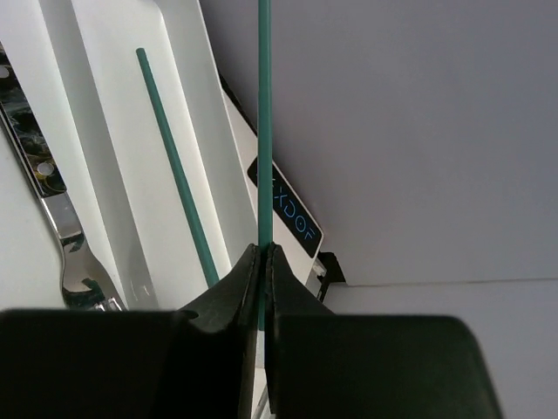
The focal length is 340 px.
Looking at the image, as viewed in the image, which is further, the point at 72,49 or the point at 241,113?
the point at 241,113

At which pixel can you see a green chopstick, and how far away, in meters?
(263,131), 0.146 meters

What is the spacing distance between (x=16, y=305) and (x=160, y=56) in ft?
0.562

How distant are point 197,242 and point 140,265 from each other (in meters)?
0.058

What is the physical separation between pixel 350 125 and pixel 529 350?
0.666 feet

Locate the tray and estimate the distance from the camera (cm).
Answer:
[105, 175], 17.5 cm

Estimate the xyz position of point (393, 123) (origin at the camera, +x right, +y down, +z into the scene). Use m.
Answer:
(0.084, -0.067, 0.249)

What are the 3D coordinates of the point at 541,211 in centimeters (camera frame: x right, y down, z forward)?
(18.4, -0.2, 23.7)

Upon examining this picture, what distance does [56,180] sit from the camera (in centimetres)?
16.1

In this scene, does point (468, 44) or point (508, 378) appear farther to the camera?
point (508, 378)

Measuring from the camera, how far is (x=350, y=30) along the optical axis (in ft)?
0.724

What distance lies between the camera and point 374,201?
0.301 metres

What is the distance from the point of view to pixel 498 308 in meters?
0.265

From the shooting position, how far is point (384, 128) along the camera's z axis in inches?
10.02

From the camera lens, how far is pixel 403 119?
0.798ft

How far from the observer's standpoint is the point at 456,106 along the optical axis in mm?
221

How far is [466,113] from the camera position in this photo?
221mm

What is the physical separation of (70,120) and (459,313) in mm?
308

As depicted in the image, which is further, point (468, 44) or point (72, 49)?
point (468, 44)
